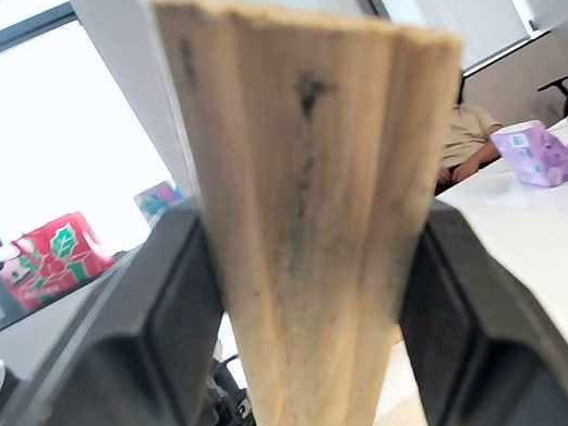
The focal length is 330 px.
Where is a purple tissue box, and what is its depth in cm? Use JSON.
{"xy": [536, 156], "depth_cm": 58.9}
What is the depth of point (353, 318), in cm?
7.6
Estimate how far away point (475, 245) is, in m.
0.064
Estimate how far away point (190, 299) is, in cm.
6.2
